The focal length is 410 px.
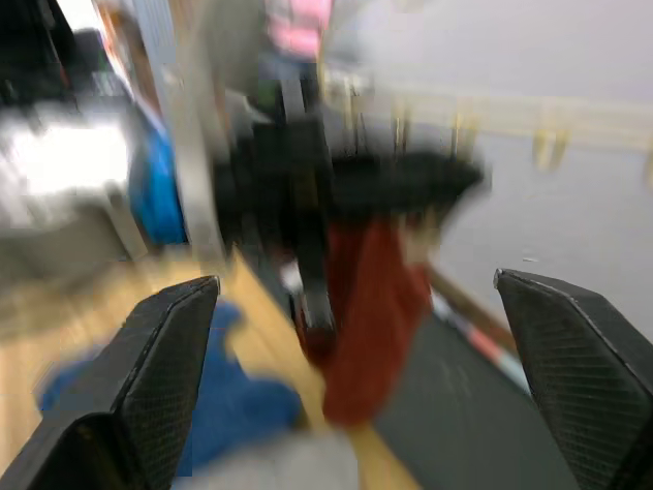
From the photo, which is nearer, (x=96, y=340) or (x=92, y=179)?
(x=92, y=179)

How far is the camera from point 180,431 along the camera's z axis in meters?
0.08

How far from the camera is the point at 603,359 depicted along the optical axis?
0.218 feet

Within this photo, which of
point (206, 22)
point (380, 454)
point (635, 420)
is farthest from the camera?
point (380, 454)

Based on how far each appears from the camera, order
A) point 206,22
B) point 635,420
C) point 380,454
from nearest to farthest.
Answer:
point 635,420 < point 206,22 < point 380,454

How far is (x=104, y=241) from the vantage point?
5.89 inches

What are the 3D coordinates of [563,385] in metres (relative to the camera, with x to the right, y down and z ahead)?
(0.046, 0.027, 0.078)

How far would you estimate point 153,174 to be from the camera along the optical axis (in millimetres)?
141

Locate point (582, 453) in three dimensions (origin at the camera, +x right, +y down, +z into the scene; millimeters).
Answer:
(46, 37, 72)

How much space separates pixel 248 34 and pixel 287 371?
0.28 metres

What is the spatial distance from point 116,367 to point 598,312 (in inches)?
3.29

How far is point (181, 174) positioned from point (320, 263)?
2.59 inches

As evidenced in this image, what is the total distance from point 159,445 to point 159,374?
12 mm

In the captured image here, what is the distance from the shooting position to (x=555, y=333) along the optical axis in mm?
81

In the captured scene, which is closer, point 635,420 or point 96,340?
point 635,420

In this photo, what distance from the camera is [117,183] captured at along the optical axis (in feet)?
0.46

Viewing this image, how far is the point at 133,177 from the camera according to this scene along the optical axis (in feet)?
0.46

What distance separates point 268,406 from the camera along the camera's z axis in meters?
0.32

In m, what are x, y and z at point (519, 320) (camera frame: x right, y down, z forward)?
(0.046, 0.018, 0.097)

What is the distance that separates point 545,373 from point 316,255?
0.327 ft

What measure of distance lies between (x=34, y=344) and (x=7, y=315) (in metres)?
0.06

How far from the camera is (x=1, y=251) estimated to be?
0.477 ft

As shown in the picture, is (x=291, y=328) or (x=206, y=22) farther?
(x=291, y=328)
